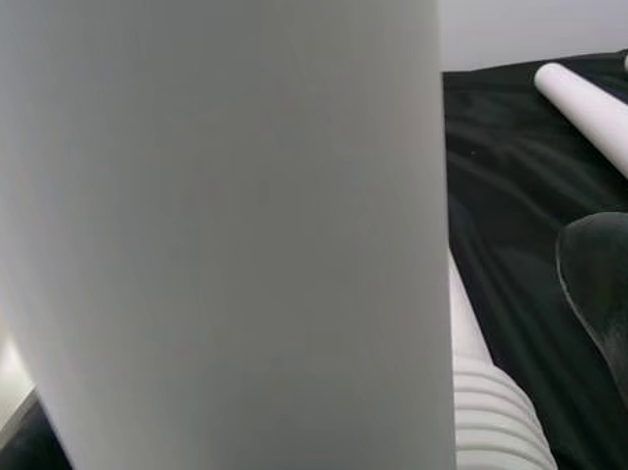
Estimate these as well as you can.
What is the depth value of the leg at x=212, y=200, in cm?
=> The depth is 4.8cm.
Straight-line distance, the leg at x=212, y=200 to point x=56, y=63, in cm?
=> 1.6cm or so.
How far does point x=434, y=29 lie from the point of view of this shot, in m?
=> Approximately 0.049m.
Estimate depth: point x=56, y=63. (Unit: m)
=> 0.043m or so.
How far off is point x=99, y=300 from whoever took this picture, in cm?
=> 5.2cm, roughly.
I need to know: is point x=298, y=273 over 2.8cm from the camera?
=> yes
